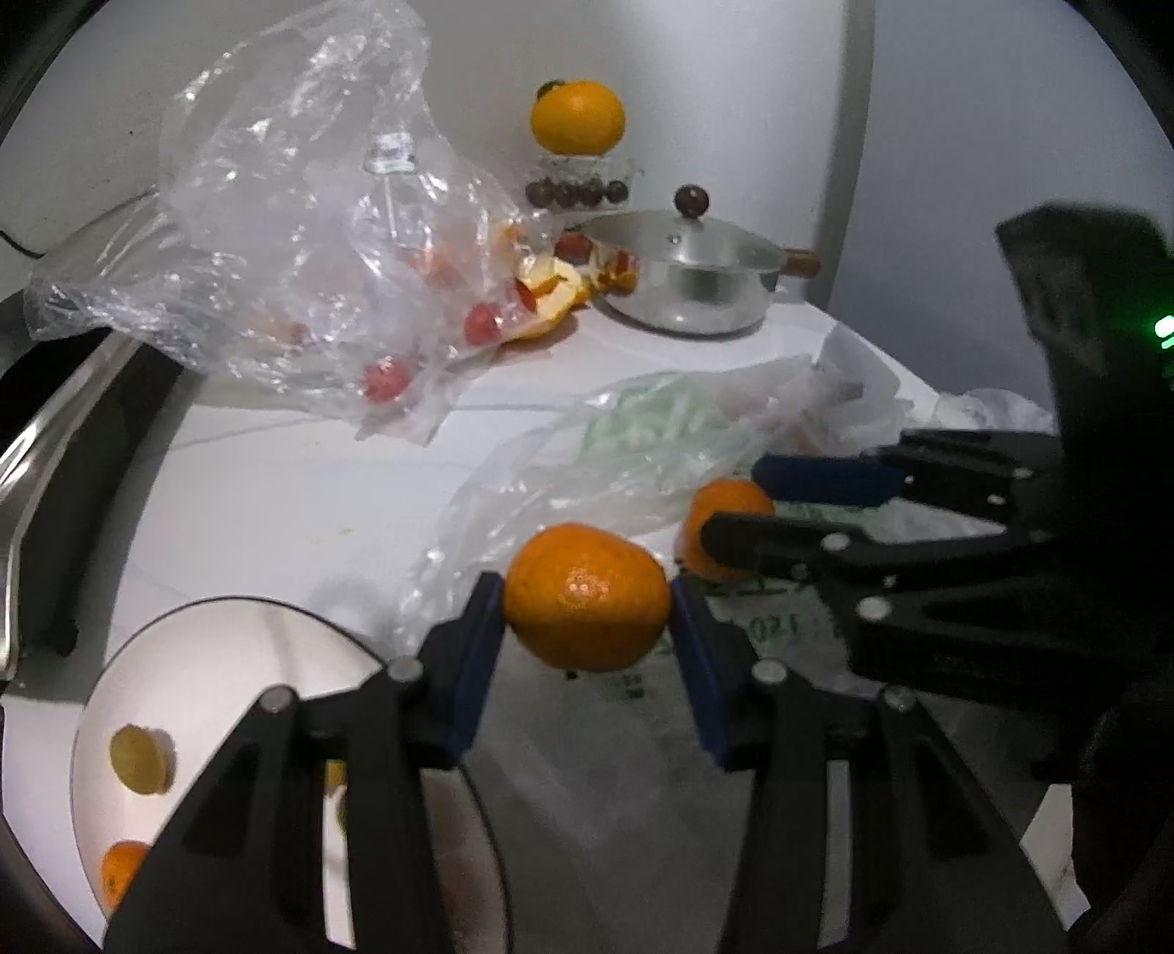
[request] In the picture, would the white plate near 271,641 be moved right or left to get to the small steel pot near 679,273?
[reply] Right
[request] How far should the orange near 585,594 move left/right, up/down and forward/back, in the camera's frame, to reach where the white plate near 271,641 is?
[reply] Left by 10.4 centimeters, down by 2.8 centimeters, forward by 1.4 centimeters
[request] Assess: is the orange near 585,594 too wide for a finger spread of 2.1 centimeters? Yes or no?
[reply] Yes
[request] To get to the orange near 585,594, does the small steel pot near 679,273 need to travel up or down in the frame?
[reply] Down
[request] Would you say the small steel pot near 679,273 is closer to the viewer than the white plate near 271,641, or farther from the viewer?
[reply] Farther
